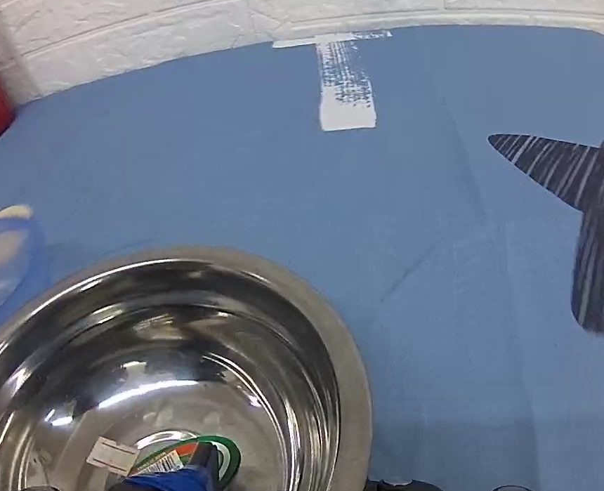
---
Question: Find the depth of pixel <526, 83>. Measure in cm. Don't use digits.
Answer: Thirty-seven centimetres

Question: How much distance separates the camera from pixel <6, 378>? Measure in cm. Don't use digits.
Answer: Fifteen centimetres

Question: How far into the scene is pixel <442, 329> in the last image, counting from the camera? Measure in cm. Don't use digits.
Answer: Twenty-two centimetres

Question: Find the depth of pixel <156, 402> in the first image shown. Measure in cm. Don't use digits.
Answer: Seventeen centimetres

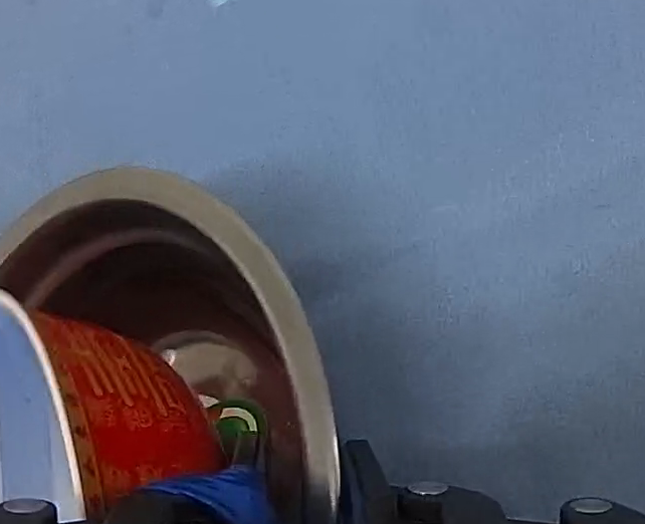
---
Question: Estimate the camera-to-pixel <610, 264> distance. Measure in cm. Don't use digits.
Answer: Fifteen centimetres

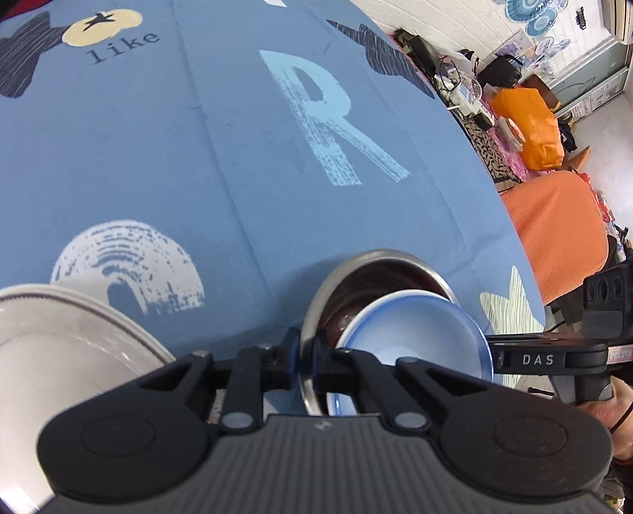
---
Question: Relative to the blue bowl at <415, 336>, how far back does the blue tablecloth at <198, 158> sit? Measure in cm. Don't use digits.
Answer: Three centimetres

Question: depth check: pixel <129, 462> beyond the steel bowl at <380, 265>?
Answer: No

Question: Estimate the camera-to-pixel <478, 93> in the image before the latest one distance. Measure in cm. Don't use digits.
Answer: Eighteen centimetres

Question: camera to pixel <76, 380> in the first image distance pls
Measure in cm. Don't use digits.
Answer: Sixteen centimetres

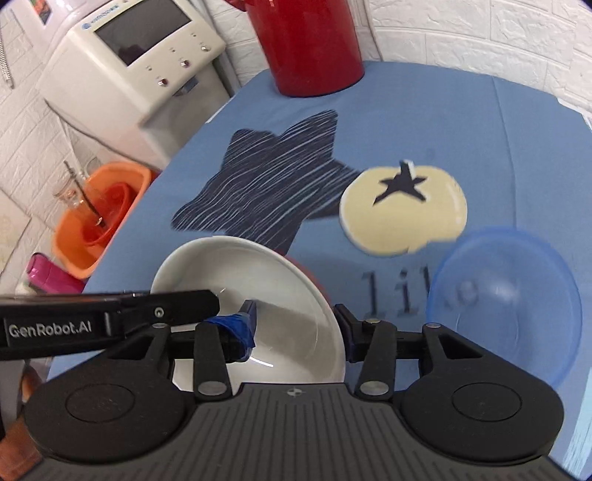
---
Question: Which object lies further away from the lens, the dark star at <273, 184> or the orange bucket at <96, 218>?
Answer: The orange bucket

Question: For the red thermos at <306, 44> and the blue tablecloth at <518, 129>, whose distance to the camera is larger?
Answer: The red thermos

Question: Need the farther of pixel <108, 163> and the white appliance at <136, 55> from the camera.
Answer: Pixel <108, 163>

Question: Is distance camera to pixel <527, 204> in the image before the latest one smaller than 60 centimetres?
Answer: No

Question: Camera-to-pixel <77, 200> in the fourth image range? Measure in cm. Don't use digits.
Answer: Forty-six centimetres

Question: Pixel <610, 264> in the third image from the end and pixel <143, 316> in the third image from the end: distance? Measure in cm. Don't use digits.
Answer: Ten centimetres

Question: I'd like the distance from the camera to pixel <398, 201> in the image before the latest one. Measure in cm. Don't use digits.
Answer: Twenty-nine centimetres

